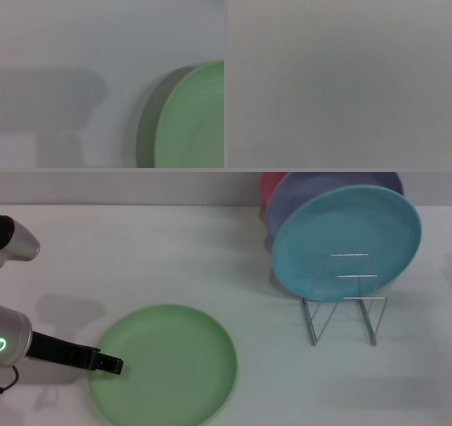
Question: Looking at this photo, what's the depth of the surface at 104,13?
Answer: ~26.2 centimeters.

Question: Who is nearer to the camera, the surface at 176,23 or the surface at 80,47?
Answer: The surface at 80,47.

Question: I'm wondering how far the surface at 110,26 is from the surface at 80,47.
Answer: ~3.9 centimeters.

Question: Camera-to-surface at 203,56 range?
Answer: ~27.4 centimeters.

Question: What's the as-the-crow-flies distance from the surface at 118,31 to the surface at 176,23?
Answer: ~6.8 centimeters.

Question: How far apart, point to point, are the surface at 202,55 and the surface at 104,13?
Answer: ~11.2 centimeters.

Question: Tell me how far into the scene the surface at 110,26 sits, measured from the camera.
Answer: ~25.8 centimeters.

